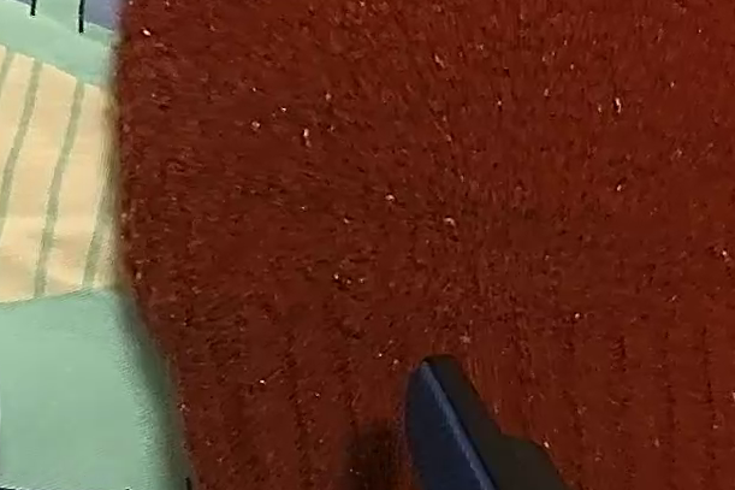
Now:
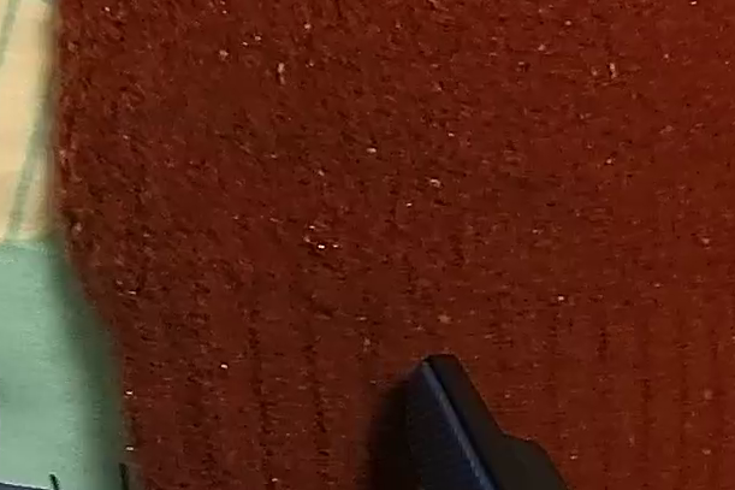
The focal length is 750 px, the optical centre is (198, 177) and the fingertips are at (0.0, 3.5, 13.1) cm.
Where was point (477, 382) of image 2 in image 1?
[481, 386]
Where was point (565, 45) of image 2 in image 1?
[570, 87]
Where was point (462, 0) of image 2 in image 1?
[467, 58]
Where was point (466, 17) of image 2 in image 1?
[471, 73]
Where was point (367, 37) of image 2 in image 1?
[381, 100]
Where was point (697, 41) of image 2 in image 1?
[703, 67]
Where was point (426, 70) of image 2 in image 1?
[436, 123]
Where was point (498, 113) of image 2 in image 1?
[506, 155]
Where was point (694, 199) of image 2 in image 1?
[708, 215]
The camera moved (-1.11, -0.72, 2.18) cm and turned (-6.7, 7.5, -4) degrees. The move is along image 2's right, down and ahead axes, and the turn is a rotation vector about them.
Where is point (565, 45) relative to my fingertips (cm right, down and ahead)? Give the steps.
Match in image 1: (570, 87)
Lens distortion: noticeable, but triangulation still works here
Without the rotation = (570, 87) rotated by (6.7, -7.5, 4) degrees = (468, 26)
Shift in x = 468 - 565 = -97 px
Pixels from centre = 468 - 198 = 270 px
Depth = (focal length · move right - pixels from centre · move ahead) / shift = (750 · (-1.11) - 270 · 2.18) / (-97) = (-832.5 - 588.6) / (-97) = -1421.1 / (-97) = 14.7 cm
Right of the camera ≈ 8.0 cm
Down from the camera ≈ -2.8 cm
Offset = (right, down, depth) - fingertips = (8.0, -2.8, 14.7) - (0.0, 3.5, 13.1) = (8.0, -6.3, 1.6) cm
Between the fingers? no
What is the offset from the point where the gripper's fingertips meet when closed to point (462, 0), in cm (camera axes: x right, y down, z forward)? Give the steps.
Match in image 1: (467, 58)
Lens distortion: noticeable, but triangulation still works here
Without the rotation = (467, 58) rotated by (6.7, -7.5, 4) degrees = (376, -12)
Shift in x = 376 - 462 = -86 px
Pixels from centre = 376 - 198 = 178 px
Depth = (focal length · move right - pixels from centre · move ahead) / shift = (750 · (-1.11) - 178 · 2.18) / (-86) = (-832.5 - 388.04) / (-86) = -1220.54 / (-86) = 14.2 cm
Right of the camera ≈ 5.3 cm
Down from the camera ≈ -3.6 cm
Offset = (right, down, depth) - fingertips = (5.3, -3.6, 14.2) - (0.0, 3.5, 13.1) = (5.3, -7.1, 1.1) cm
Between the fingers? no
